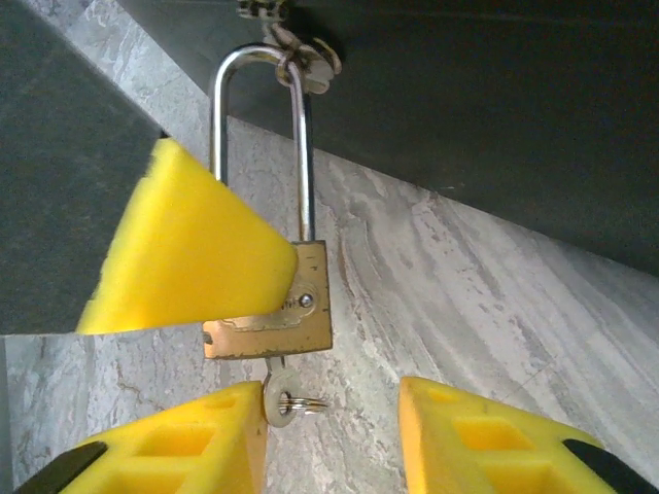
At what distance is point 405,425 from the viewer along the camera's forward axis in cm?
9.0

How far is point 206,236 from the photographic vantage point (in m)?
0.070

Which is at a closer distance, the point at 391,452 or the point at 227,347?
the point at 227,347

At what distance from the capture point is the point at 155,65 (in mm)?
294

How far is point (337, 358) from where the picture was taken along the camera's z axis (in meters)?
0.131

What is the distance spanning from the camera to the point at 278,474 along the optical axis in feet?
0.408

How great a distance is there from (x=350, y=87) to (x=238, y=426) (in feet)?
0.287

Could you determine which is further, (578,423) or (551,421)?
(578,423)

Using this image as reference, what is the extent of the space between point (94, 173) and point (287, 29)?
0.064m

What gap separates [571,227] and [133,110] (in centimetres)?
9.9

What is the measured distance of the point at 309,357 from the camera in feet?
0.446

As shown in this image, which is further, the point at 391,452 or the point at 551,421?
the point at 391,452

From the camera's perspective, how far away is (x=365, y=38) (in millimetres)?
86

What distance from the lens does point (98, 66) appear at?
0.355m

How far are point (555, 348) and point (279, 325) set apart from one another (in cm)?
7.2

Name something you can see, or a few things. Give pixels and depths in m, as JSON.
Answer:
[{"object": "key", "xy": [276, 398], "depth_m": 0.088}, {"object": "padlock", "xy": [272, 318], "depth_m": 0.086}]

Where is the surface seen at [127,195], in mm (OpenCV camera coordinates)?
(-32, -8, 63)

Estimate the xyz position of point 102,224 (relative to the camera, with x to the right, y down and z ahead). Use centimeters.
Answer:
(-3.5, -0.3, 6.2)
